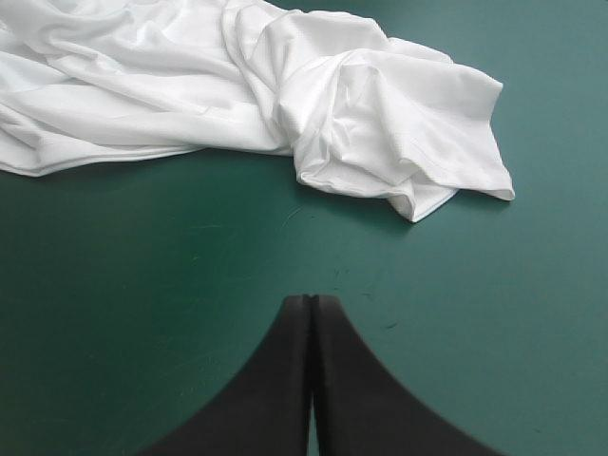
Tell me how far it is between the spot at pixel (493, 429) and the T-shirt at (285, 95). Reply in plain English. distance from the spot at pixel (493, 429) to the T-shirt at (285, 95) is roughly 247 mm
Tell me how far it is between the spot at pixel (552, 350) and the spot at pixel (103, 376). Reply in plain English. distance from the spot at pixel (552, 350) to the spot at pixel (103, 376) is roughly 250 mm
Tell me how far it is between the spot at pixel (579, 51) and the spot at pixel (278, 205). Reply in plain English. distance from the spot at pixel (579, 51) to the spot at pixel (278, 205) is roughly 394 mm
